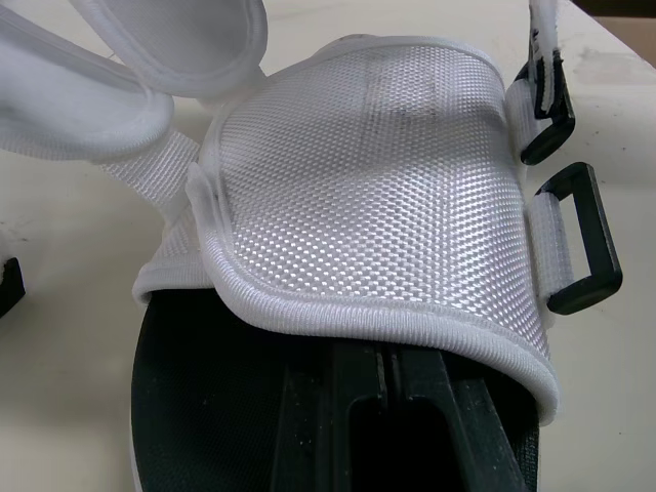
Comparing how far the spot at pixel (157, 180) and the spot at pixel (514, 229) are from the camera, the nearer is the spot at pixel (514, 229).
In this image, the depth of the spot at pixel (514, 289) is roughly 78 mm.
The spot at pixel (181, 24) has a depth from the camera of 104 mm.
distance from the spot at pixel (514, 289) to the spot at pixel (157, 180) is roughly 94 mm
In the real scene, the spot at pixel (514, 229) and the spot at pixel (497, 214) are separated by 5 mm, point to point.
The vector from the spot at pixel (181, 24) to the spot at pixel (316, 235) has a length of 70 mm.
